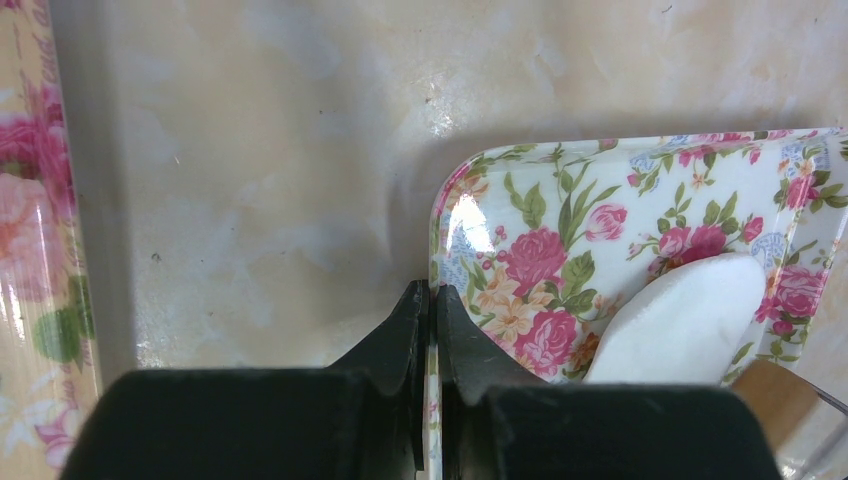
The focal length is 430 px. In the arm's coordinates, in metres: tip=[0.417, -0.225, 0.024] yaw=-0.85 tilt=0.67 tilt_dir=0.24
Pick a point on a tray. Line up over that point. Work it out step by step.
Tray: at (569, 219)
Where the gripper would land: (426, 290)
Offset right in the picture ~ 0.057 m
Offset up in the picture ~ 0.022 m
Picture right, in the arm's axes = (cos(yaw), sin(yaw)) = (cos(-0.85), sin(-0.85)) = (0.660, -0.751)
Picture up, in the arm's axes = (-sin(yaw), cos(yaw)) = (0.751, 0.660)
Move = offset right * picture right + offset up * picture up = 0.057 * (0.660, -0.751) + 0.022 * (0.751, 0.660) = (0.054, -0.028) m
Target = tip + move = (0.417, -0.225) + (0.054, -0.028) = (0.471, -0.253) m
Distance to move = sqrt(0.054**2 + (-0.028)**2) = 0.061 m
Lined up already (within 0.02 m)? 0.061 >= 0.02, so no
